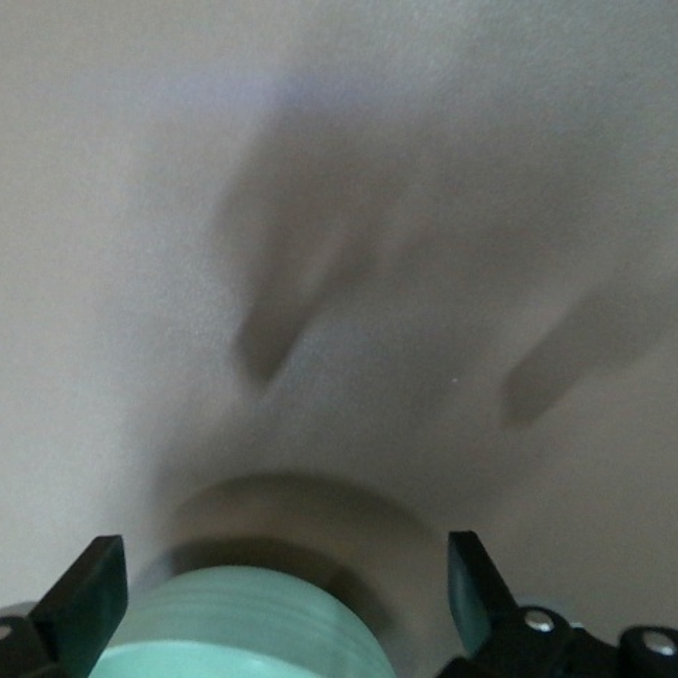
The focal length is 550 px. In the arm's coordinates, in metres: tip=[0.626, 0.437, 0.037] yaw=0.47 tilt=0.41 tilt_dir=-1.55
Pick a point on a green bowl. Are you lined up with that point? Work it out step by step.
Green bowl: pixel (247, 622)
Going straight down, the gripper lands at: (314, 457)
Offset right in the picture ≈ -0.015 m
Offset up in the picture ≈ -0.037 m
Picture right, in the arm's axes = (cos(yaw), sin(yaw)) = (cos(0.47), sin(0.47)) = (0.892, 0.453)
Picture up, in the arm's axes = (-sin(yaw), cos(yaw)) = (-0.453, 0.892)
Move = offset right × picture right + offset up × picture up = -0.015 × (0.892, 0.453) + (-0.037) × (-0.453, 0.892) = (0.003, -0.040) m
Goal = tip + move = (0.626, 0.437) + (0.003, -0.040) = (0.629, 0.397) m
Distance to move = √(0.003² + (-0.040)²) = 0.040 m
Lined up (within 0.02 m)? 0.040 ≥ 0.02, so no
